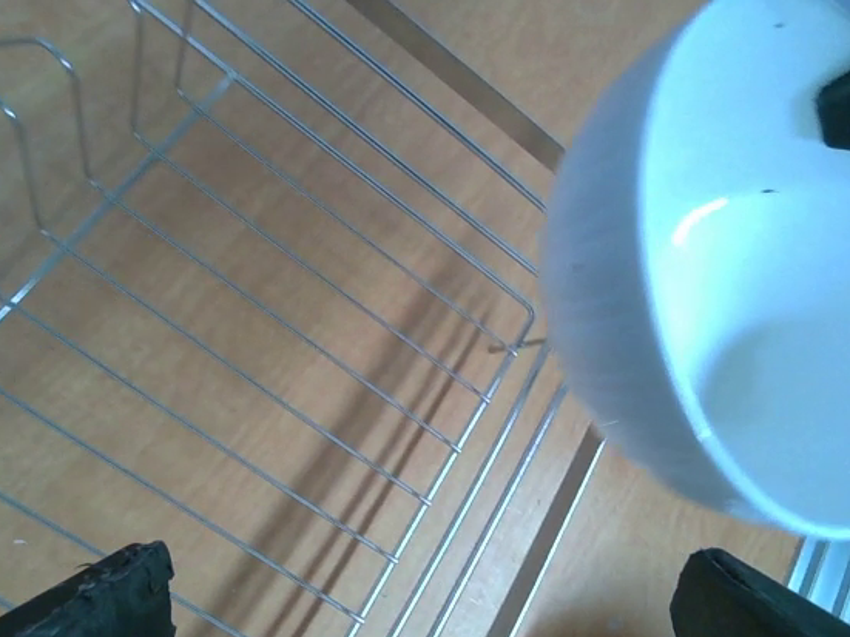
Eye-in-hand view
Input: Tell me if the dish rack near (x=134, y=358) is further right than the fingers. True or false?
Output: False
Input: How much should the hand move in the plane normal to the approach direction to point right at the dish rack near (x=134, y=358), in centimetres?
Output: 13.4 cm left and 4.5 cm down
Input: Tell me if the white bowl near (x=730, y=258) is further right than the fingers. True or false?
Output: True
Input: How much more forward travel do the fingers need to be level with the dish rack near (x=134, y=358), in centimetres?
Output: About 17.6 cm
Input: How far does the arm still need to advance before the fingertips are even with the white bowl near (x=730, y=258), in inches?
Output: About 4.1 in
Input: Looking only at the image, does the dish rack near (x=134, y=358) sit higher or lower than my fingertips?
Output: Higher
